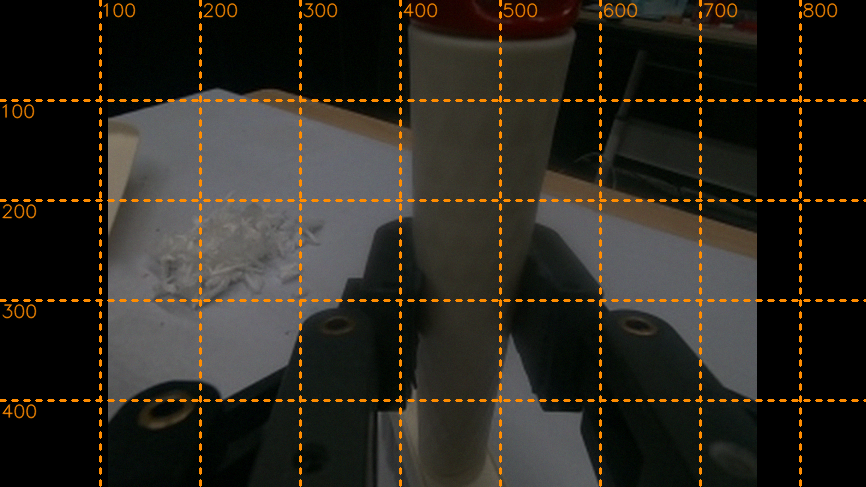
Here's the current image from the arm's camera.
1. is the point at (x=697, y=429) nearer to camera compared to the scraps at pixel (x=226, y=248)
yes
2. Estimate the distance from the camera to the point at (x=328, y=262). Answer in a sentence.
It's roughly 14.1in from the lens.
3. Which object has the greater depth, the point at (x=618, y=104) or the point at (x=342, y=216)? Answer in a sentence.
The point at (x=618, y=104) is deeper.
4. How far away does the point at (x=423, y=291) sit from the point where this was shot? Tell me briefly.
Estimated at 3.5in.
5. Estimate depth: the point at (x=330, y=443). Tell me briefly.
Roughly 1.9in from the viewpoint.
